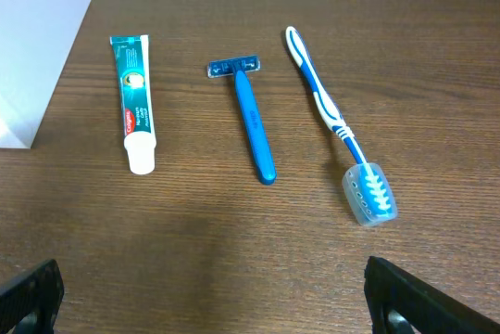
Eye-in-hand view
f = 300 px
Which way, right or left, should the toothpaste be pushed, as seen from the camera, to bring it to the middle of the picture? Answer: right
Which side of the toothpaste do I put my fingers on to slide it closer to the gripper, left or right, in the camera view? Answer: left
